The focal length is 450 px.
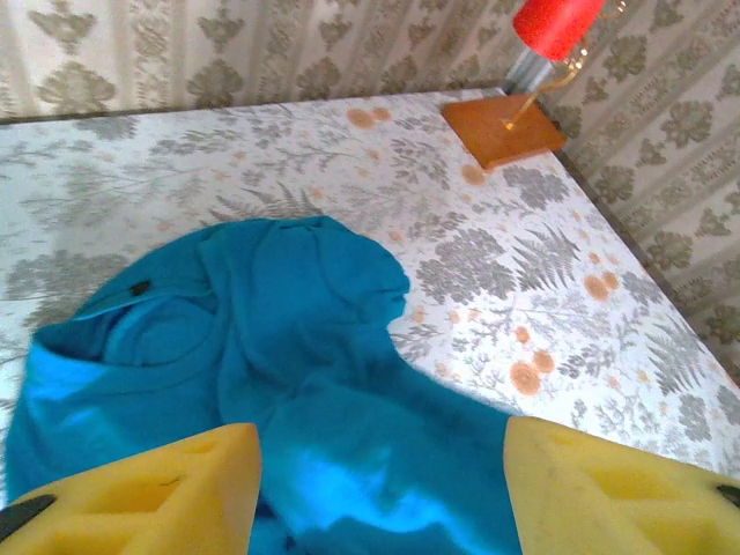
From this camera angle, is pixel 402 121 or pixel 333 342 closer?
pixel 333 342

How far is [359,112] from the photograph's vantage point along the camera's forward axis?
0.633 metres

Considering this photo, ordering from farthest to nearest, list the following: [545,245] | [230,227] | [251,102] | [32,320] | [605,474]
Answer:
1. [545,245]
2. [251,102]
3. [230,227]
4. [32,320]
5. [605,474]

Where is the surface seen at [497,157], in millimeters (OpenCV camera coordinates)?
(189, -184, 685)

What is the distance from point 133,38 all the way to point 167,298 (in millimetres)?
260

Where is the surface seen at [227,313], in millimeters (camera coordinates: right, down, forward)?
(-130, 31, 397)

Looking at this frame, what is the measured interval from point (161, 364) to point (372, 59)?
1.591 ft

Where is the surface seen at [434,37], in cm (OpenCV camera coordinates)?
(8.7, -34.6, 64.4)

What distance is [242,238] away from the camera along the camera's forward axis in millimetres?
428

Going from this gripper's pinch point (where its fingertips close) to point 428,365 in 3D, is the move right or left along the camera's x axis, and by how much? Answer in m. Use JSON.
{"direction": "right", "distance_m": 0.055}

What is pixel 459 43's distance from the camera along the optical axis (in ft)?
2.236

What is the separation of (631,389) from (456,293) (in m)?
0.260

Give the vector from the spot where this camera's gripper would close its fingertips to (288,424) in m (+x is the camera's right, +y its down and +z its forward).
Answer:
(-0.064, 0.073, 0.234)

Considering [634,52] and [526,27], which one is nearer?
[526,27]

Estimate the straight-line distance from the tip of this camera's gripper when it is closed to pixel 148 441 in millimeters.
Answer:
294

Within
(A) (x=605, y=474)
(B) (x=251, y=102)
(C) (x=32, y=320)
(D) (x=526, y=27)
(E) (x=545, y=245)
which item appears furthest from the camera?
(E) (x=545, y=245)

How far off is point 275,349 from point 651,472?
354 mm

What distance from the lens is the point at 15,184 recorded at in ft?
1.320

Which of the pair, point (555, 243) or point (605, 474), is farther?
point (555, 243)

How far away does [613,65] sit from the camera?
712 millimetres

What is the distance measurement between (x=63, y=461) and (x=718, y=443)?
0.711 metres

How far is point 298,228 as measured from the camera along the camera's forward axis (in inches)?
17.78

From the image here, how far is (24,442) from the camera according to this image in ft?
0.989

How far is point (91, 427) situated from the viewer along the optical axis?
0.314 meters

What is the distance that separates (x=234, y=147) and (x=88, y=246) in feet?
0.641

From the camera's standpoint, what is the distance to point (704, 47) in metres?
0.615

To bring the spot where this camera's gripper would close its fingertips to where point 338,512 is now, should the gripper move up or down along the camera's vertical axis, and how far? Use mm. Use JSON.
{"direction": "down", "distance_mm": 127}
